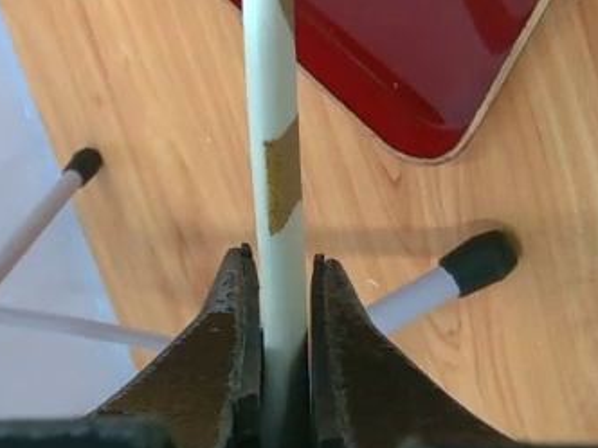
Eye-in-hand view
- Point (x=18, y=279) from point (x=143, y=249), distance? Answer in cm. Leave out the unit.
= 11.0
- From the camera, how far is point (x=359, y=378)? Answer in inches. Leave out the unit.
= 3.5
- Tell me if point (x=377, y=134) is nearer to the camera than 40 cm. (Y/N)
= Y.
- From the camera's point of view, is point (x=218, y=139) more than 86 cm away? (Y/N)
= N.
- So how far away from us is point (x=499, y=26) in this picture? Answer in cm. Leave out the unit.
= 26.8
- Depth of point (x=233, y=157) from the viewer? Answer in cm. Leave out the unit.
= 41.5
